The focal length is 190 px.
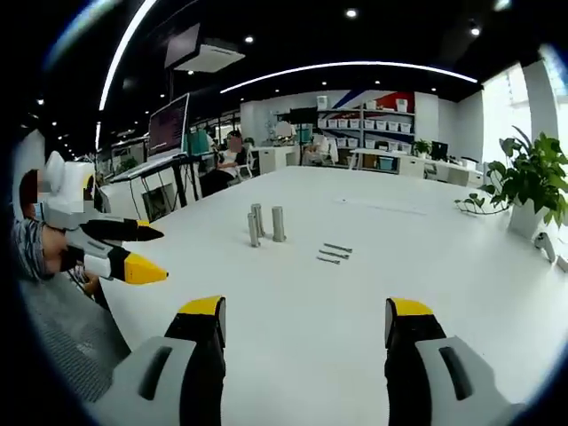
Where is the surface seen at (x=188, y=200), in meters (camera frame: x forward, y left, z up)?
(1.918, 1.233, 0.200)

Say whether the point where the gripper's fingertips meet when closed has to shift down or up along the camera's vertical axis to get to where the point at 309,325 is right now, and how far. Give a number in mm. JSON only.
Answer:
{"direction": "down", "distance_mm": 58}

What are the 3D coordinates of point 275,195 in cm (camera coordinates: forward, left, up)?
(67.2, 7.2, 7.8)

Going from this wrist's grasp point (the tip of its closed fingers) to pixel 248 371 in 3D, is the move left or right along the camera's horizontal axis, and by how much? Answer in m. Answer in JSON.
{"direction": "left", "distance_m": 0.049}

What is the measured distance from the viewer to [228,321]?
18.5 cm

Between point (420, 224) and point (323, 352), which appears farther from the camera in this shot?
point (420, 224)

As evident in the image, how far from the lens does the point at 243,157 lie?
2680 millimetres

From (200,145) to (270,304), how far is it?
6.097 ft

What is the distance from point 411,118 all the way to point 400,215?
15.898ft

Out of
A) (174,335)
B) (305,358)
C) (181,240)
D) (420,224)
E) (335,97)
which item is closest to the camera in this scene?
(174,335)

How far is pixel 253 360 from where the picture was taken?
141mm

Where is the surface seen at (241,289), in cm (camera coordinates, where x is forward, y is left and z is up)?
(23.8, 7.4, -9.9)

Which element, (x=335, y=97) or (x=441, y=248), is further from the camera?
(x=335, y=97)

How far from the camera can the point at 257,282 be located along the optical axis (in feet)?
0.831

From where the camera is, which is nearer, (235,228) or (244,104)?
(235,228)

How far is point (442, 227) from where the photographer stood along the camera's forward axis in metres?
0.394

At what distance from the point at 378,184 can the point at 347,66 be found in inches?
162.20

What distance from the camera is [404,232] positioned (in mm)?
382

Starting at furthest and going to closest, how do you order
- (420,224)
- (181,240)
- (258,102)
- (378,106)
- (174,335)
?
(258,102)
(378,106)
(420,224)
(181,240)
(174,335)

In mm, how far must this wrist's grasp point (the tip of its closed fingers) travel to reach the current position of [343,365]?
89

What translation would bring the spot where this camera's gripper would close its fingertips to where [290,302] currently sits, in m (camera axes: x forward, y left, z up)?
(0.094, 0.010, -0.045)

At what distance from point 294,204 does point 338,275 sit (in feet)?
1.123

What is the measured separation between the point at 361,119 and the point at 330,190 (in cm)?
441.8

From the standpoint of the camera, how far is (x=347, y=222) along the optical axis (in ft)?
1.452

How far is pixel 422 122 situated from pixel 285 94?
399.1 centimetres

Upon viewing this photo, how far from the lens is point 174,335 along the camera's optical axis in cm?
7.9

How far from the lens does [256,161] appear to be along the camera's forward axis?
3.633 meters
